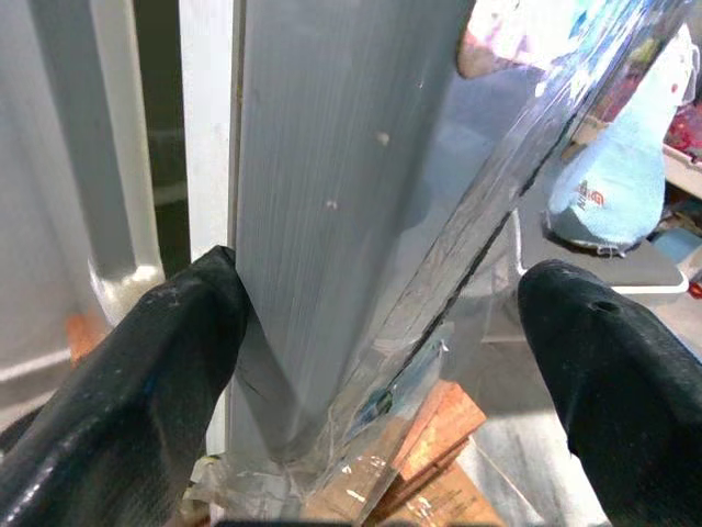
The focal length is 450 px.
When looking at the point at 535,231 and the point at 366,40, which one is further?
the point at 535,231

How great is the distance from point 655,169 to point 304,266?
100.9 centimetres

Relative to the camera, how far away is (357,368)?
0.310ft

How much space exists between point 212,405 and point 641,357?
0.239ft

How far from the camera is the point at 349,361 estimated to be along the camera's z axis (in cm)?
9.2

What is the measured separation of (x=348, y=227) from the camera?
0.244 feet

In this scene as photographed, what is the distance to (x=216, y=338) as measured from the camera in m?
0.082

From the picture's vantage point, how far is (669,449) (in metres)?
0.060

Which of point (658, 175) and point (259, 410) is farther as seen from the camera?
point (658, 175)

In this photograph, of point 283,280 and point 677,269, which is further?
point 677,269

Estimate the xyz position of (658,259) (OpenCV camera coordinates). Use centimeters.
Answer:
(60.5, -1.4, 88.4)

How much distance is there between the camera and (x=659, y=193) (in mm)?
876

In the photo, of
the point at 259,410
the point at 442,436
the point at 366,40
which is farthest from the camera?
the point at 442,436

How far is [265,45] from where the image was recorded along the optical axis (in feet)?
0.218

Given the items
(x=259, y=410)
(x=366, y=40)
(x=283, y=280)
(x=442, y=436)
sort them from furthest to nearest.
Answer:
1. (x=442, y=436)
2. (x=259, y=410)
3. (x=283, y=280)
4. (x=366, y=40)

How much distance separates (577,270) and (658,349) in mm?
29

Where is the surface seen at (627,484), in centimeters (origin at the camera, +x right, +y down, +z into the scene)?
(4.2, 3.3, 6.8)

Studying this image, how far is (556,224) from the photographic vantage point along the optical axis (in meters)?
0.822

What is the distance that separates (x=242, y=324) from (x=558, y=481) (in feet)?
3.481

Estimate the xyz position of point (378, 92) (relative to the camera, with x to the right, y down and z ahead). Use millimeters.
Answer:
(4, -25, 63)

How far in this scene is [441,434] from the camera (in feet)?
2.471

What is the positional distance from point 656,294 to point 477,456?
1.555 ft

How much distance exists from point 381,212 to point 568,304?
0.041 meters
